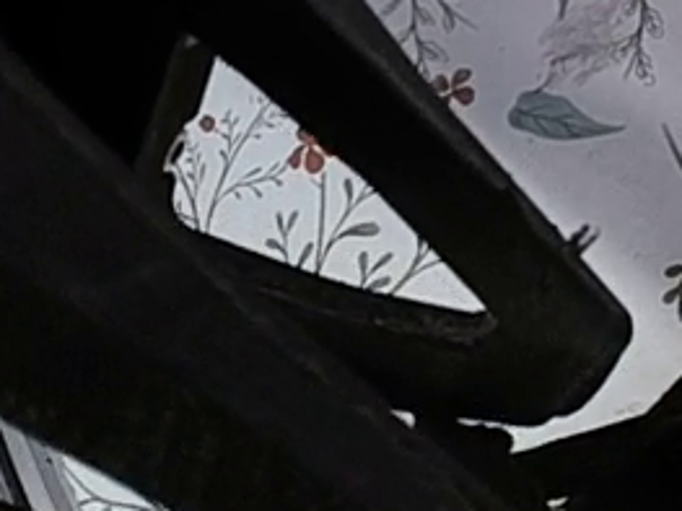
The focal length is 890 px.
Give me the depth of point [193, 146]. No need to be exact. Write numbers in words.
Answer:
Twenty-nine centimetres.
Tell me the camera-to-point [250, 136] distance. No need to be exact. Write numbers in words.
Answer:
Twenty-eight centimetres.
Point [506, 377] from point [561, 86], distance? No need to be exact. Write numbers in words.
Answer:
Thirteen centimetres.
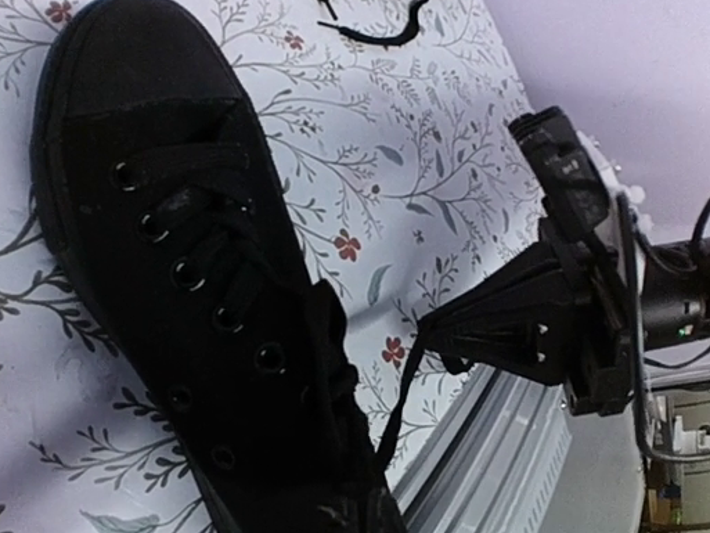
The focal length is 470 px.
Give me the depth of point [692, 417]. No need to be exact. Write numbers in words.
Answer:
One hundred eight centimetres.
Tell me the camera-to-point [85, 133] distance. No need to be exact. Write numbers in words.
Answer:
Eleven centimetres.
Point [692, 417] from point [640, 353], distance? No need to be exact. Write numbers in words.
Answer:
One hundred thirty-one centimetres.
